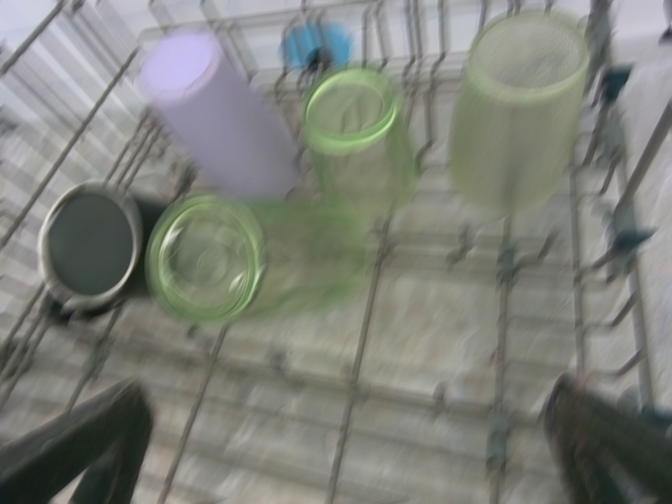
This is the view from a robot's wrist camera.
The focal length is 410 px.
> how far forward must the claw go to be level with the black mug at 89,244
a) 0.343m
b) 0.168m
b)
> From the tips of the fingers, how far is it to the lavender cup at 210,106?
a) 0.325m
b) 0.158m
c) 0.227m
c)
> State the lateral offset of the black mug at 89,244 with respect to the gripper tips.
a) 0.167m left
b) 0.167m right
a)
